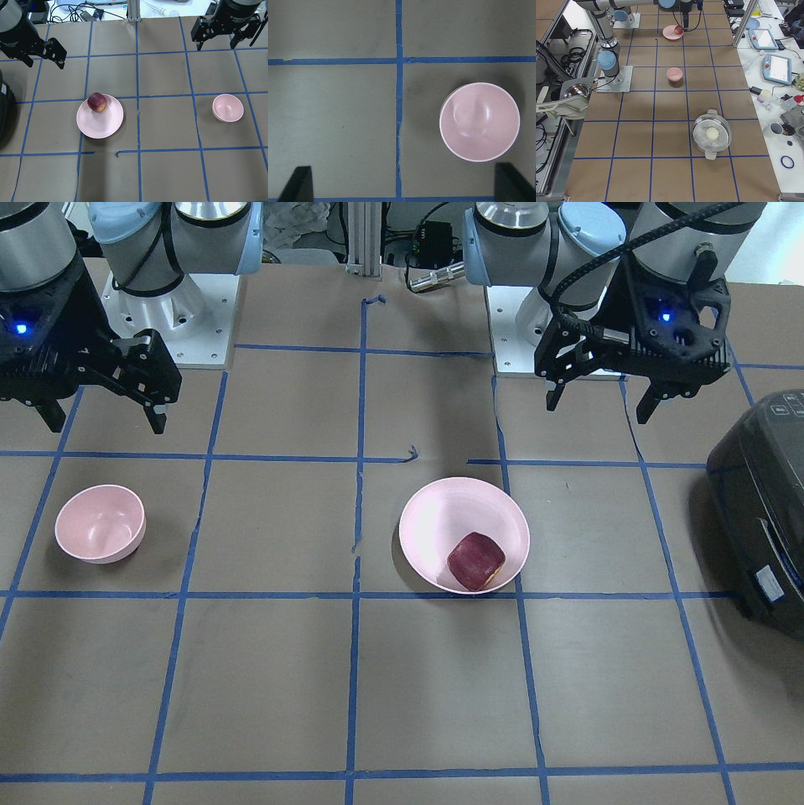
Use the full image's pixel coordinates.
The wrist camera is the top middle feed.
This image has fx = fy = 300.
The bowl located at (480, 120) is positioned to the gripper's right.
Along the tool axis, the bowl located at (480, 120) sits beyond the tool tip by 325 millimeters.
